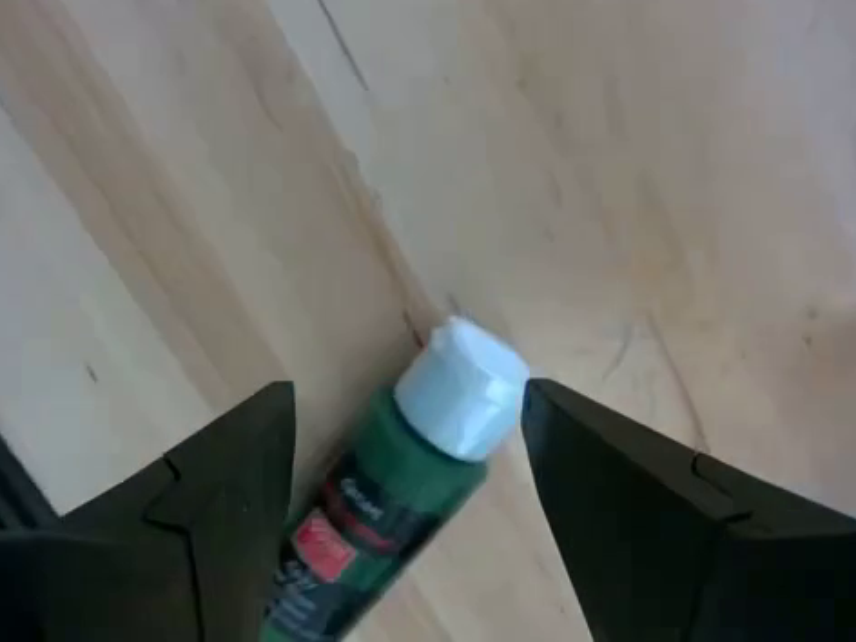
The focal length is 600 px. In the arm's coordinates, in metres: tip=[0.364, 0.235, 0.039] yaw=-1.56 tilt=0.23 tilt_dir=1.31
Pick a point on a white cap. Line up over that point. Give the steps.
White cap: pixel (465, 383)
Going straight down, the gripper lands at: (443, 355)
Gap right in the picture ≈ 0.006 m
Gap up in the picture ≈ -0.005 m
Picture right, in the arm's axes = (cos(yaw), sin(yaw)) = (cos(-1.56), sin(-1.56)) = (0.011, -1.000)
Picture up, in the arm's axes = (-sin(yaw), cos(yaw)) = (1.000, 0.011)
Move = gap right * picture right + gap up * picture up = 0.006 * (0.011, -1.000) + (-0.005) * (1.000, 0.011) = (-0.005, -0.006) m
New position = tip + move = (0.364, 0.235) + (-0.005, -0.006) = (0.359, 0.229) m
Length of the move = sqrt((-0.005)^2 + (-0.006)^2) = 0.008 m
Lined up before moving (within 0.02 m)? 0.008 < 0.02, so yes
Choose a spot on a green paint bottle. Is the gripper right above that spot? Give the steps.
Green paint bottle: pixel (398, 488)
Going straight down, the gripper lands at: (443, 355)
Gap right in the picture ≈ -0.007 m
Gap up in the picture ≈ -0.029 m
Picture right, in the arm's axes = (cos(yaw), sin(yaw)) = (cos(-1.56), sin(-1.56)) = (0.011, -1.000)
Picture up, in the arm's axes = (-sin(yaw), cos(yaw)) = (1.000, 0.011)
Move = gap right * picture right + gap up * picture up = -0.007 * (0.011, -1.000) + (-0.029) * (1.000, 0.011) = (-0.029, 0.007) m
New position = tip + move = (0.364, 0.235) + (-0.029, 0.007) = (0.335, 0.242) m
Length of the move = sqrt((-0.029)^2 + 0.007^2) = 0.030 m
Lined up (within 0.02 m)? 0.030 >= 0.02, so no
